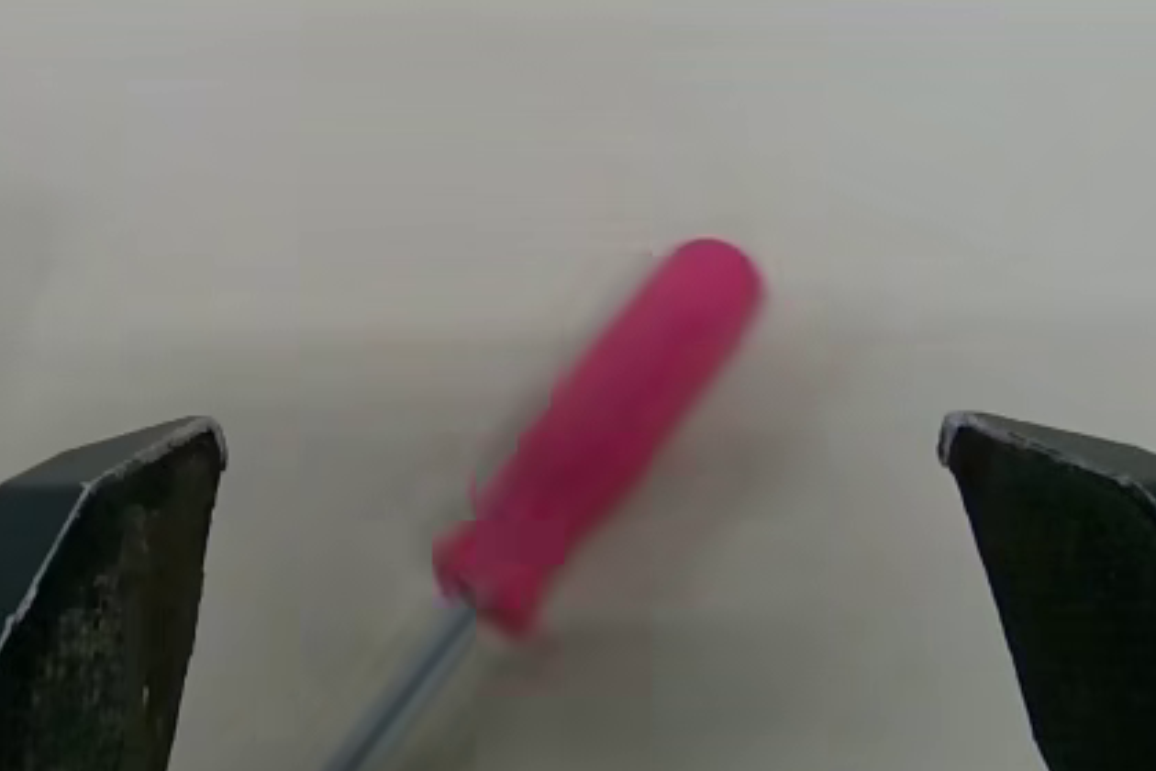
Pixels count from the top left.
What width must the gripper clear to close on the smooth red handle?
[A] 0.034 m
[B] 0.020 m
[B]
Need depth of the smooth red handle from the camera.
[A] 0.096 m
[B] 0.185 m
[B]
